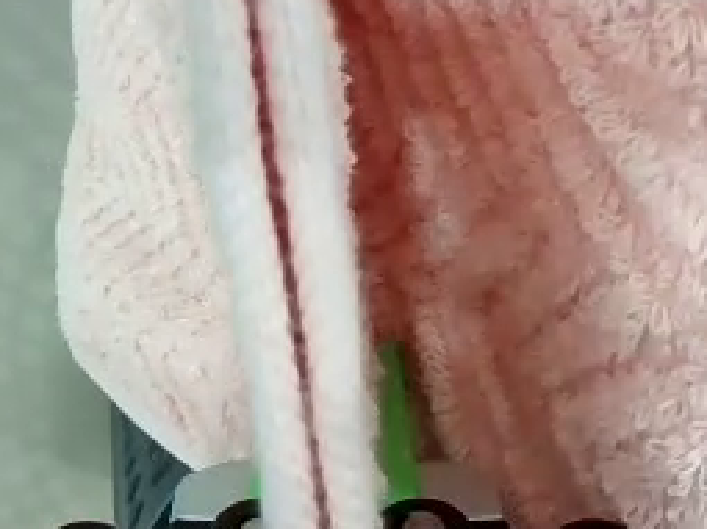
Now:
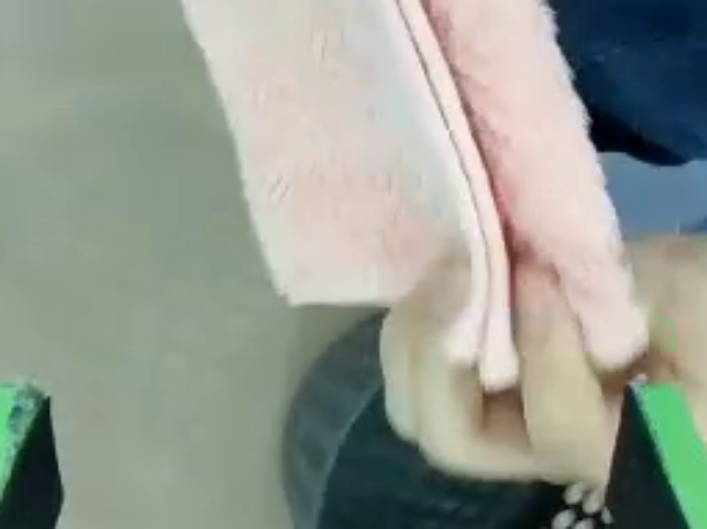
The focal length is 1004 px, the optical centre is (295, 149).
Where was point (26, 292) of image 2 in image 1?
out of view
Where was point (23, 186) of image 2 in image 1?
out of view
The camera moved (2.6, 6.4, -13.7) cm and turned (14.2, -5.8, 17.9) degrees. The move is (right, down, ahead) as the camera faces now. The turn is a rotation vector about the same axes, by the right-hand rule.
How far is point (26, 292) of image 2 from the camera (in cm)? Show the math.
Same point in image 1: out of view, so can't triangulate
Estimated depth ≈ 60.8 cm
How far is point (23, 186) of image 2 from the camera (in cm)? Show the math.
Same point in image 1: out of view, so can't triangulate
Estimated depth ≈ 61.0 cm
